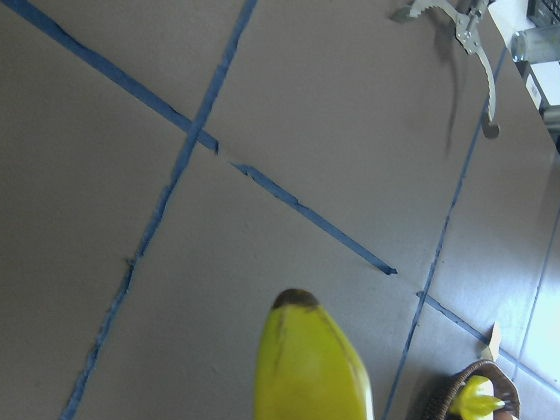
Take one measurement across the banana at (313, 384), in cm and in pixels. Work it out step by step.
Actual size: about 3.4 cm
Edge pixels: (255, 384), (369, 384)
Size in pixels = 369 - 255 = 114 px
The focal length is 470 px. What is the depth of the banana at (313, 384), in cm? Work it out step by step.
Distance = focal length * actual size / size in pixels = 470 * 3.4 / 114 = 14.0 cm
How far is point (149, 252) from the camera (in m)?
0.341
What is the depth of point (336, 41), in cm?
44.8
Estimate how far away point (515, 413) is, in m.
0.779
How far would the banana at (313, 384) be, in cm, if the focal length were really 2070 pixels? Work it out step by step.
Distance = focal length * actual size / size in pixels = 2070 * 3.4 / 114 = 61.7 cm
